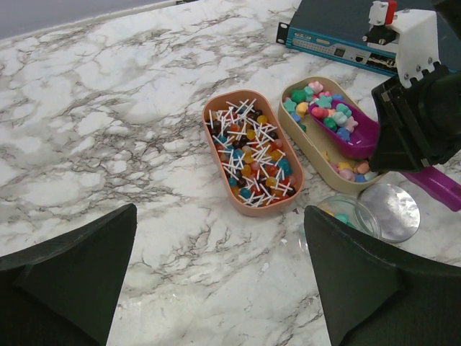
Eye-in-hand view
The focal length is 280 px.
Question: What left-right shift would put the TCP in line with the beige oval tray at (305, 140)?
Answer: right: 10.9 centimetres

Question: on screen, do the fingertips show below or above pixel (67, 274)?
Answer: above

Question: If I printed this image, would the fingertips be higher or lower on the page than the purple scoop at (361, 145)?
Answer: lower

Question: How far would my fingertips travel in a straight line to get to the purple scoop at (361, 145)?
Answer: approximately 30.7 centimetres

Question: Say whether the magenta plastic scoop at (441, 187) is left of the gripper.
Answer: no

